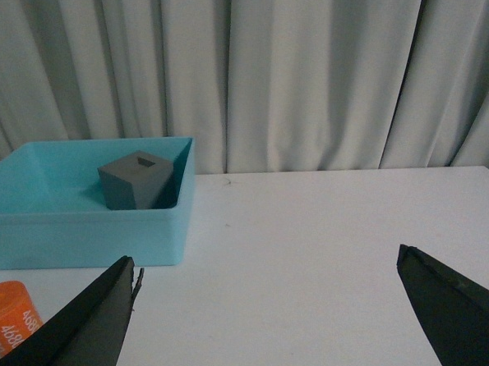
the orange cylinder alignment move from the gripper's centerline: 21.9 centimetres to the left, then 18.8 centimetres down
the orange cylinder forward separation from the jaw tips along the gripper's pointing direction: 13.0 centimetres
